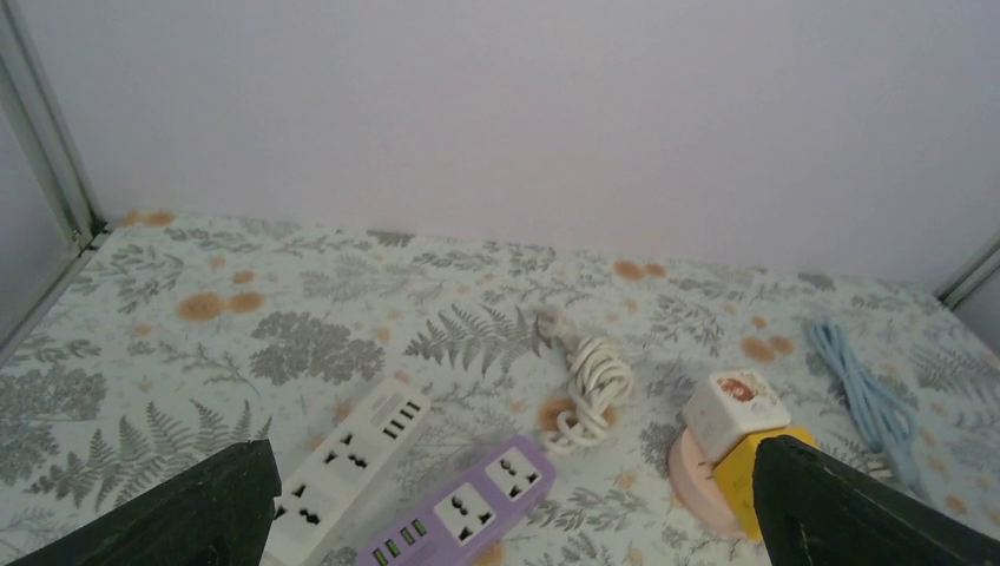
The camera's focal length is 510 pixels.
Tell me the distance from the camera to the white power strip located at <362, 448>. Measure in cm. Answer: 38.7
I'm about to grab the white cube. How wide is it? Measure in cm. Answer: 7.5
If I'm looking through this camera, how far away is the white cube? Measure in cm. Answer: 41.0
